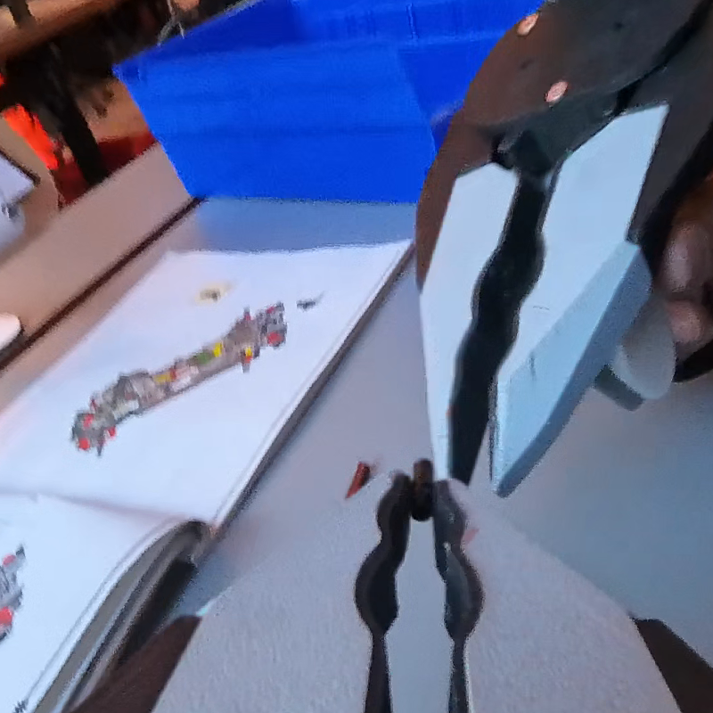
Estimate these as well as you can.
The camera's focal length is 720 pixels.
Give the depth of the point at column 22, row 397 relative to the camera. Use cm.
45.3cm
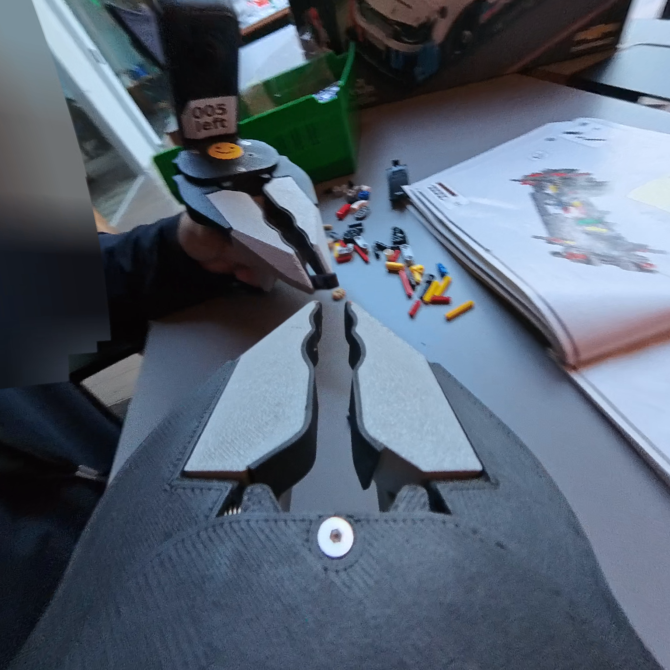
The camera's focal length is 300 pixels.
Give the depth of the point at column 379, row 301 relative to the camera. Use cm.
25.9cm
